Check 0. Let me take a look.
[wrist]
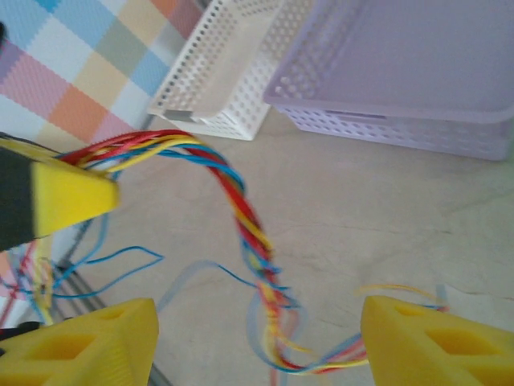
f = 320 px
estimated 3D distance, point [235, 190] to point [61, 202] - 0.083 meters
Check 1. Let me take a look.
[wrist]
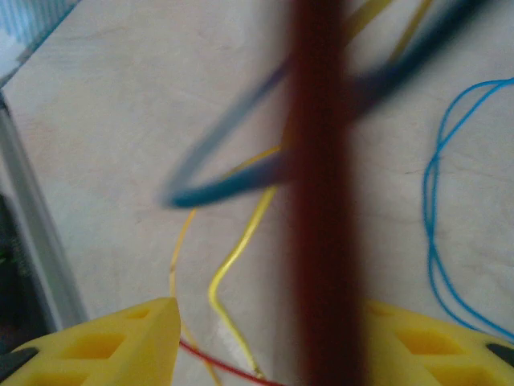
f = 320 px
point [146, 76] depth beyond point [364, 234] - 0.125 meters
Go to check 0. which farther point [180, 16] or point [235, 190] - Point [180, 16]
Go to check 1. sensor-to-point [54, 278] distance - 0.253 meters
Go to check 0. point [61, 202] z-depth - 0.149 meters
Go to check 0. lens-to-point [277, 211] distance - 0.402 meters
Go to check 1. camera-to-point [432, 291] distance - 0.147 meters
